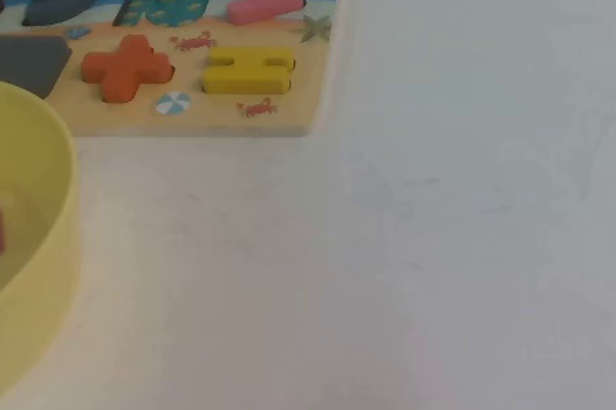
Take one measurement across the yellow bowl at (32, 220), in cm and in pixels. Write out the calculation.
Real size ≈ 8.1 cm
Edge pixels: (34, 95), (34, 365)
Apparent size = 365 − 95 = 270 px
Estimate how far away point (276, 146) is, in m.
0.31
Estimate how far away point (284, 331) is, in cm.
25.4
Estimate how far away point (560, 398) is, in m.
0.24
